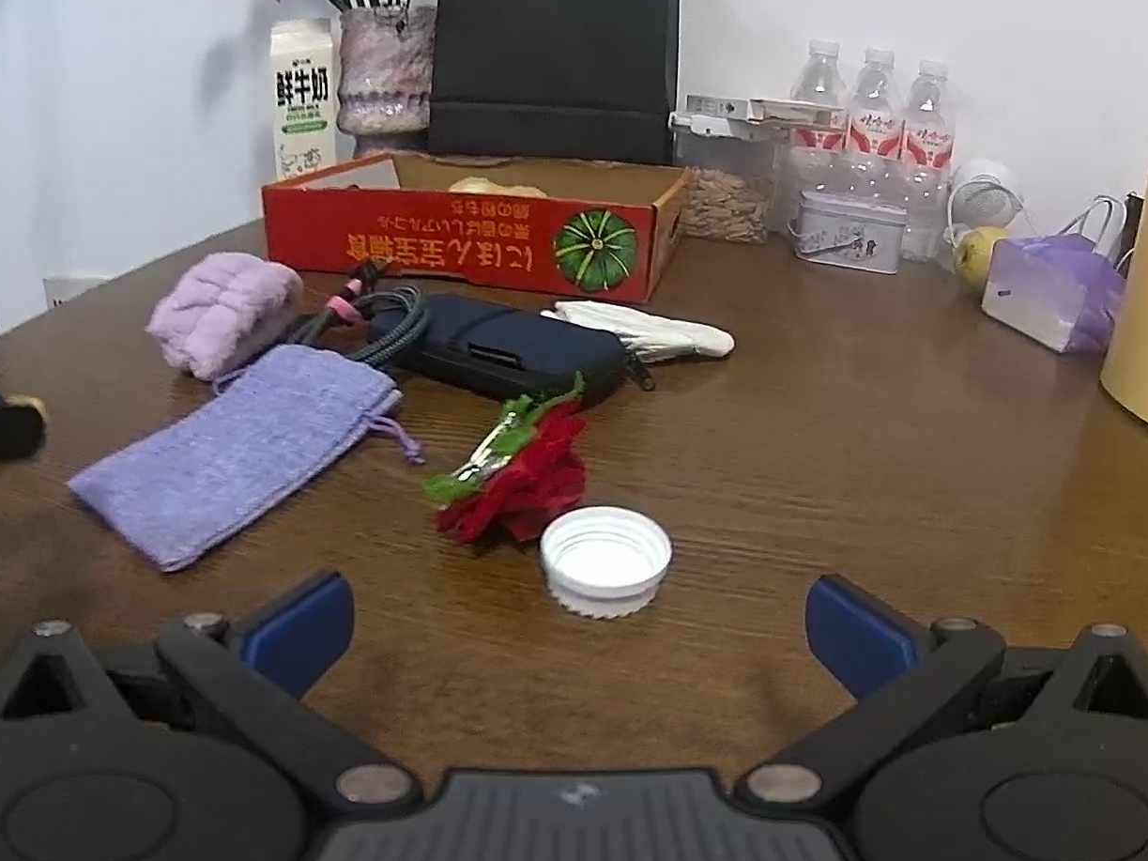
- In a depth visualization where nearer surfaces are drawn brighter, which would appear darker, the white ribbed bottle cap at (x=604, y=557) or the white glove?
- The white glove
- Moving at the same steady speed straight from the camera, which could the gripper reach last, the white ribbed bottle cap at (x=604, y=557) or the white glove?
- The white glove
